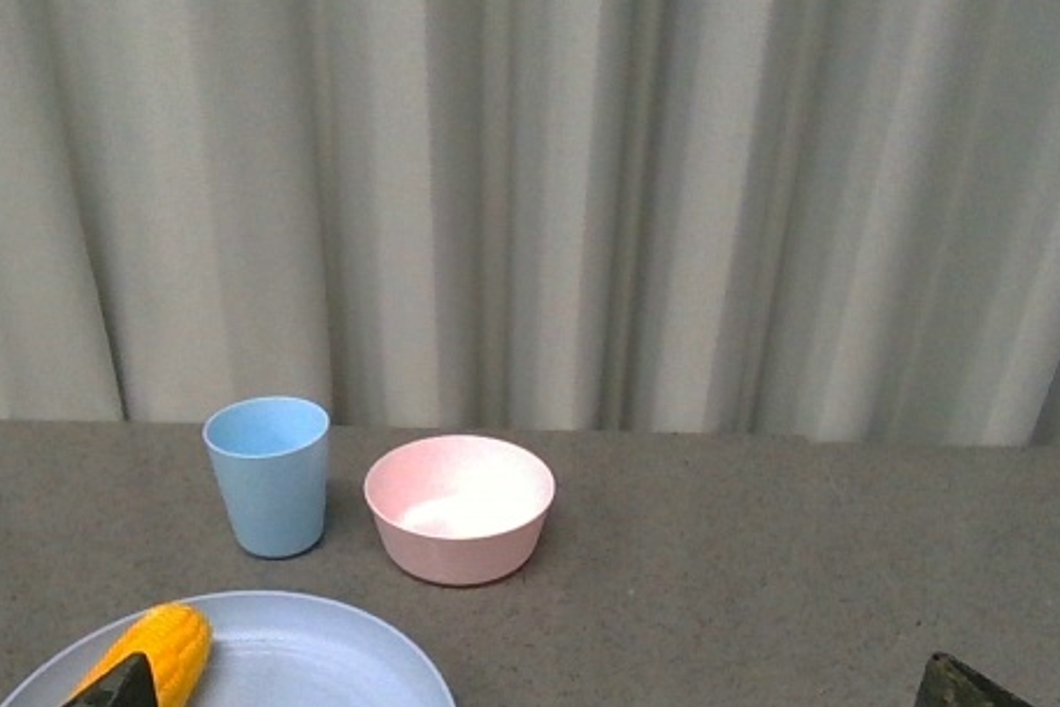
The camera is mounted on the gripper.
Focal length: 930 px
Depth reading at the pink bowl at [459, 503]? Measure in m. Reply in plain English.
About 0.636 m.
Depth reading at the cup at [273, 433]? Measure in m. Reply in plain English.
About 0.611 m.
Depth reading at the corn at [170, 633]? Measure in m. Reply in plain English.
About 0.469 m.
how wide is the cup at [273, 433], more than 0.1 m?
No
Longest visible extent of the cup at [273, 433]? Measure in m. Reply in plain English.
About 0.104 m.
